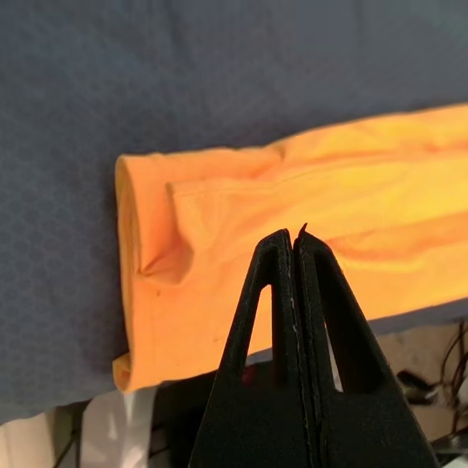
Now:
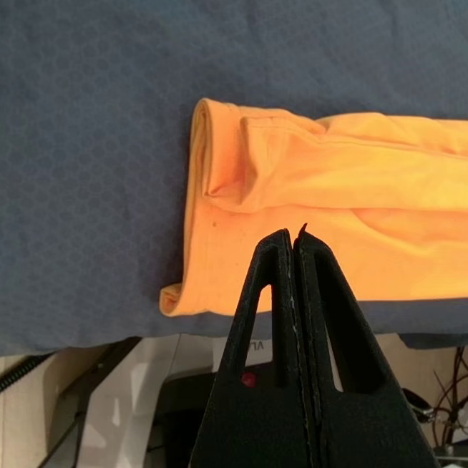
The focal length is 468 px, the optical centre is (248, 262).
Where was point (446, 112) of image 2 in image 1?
[427, 99]
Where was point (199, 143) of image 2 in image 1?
[124, 209]
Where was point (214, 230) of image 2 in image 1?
[159, 299]
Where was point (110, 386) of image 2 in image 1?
[102, 402]
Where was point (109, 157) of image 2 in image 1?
[19, 240]
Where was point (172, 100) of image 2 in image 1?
[86, 158]
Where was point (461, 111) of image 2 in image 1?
[445, 95]
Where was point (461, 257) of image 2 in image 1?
[454, 261]
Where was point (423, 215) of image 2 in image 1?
[406, 226]
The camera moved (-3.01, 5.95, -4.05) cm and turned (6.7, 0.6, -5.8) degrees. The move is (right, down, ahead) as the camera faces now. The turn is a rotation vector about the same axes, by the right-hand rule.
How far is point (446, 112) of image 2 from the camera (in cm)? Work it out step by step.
Same point in image 1: (427, 99)
Lens distortion: small
Corrected for the turn = (427, 99) rotated by (-6.7, -0.6, 5.8) degrees = (428, 176)
Disparity in y = 176 - 112 = 64 px
Pixels from centre = 176 - 262 = -86 px
Depth = (focal length * move down - pixels from centre * move ahead) / disparity = (468 * 5.95 - (-86) * (-4.05)) / 64 = (2784.6 - 348.3) / 64 = 2436.3 / 64 = 38.1 cm
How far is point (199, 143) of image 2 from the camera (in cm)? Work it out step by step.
Same point in image 1: (124, 209)
Lens distortion: small
Corrected for the turn = (124, 209) rotated by (-6.7, -0.6, 5.8) degrees = (123, 251)
Disparity in y = 251 - 143 = 108 px
Pixels from centre = 251 - 262 = -11 px
Depth = (focal length * move down - pixels from centre * move ahead) / disparity = (468 * 5.95 - (-11) * (-4.05)) / 108 = (2784.6 - 44.55) / 108 = 2740.05 / 108 = 25.4 cm
